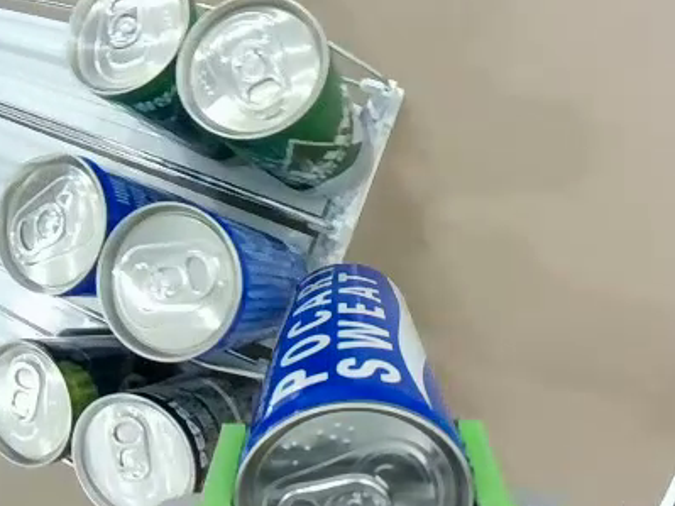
Input: what is distance between the spot at (12, 224) and the spot at (376, 161)
Report lengths in mm.
Output: around 191 millimeters
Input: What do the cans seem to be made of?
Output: They seem to be made of metal.
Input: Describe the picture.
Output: A green-fingered gripper holds a blue Pocari Sweat can beside a rack with rows of green, blue and dark drink cans.
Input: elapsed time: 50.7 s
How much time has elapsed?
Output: 50.7 s
Input: Report the point-to-point distance between the spot at (452, 281) and the blue-and-white can at pixel (339, 386). Report lengths in mm.
Output: around 213 millimeters
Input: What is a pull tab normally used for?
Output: It is normally used to open a drink can.
Input: Distance, the spot at (398, 87) to the spot at (489, 351) in mm?
Output: around 153 millimeters
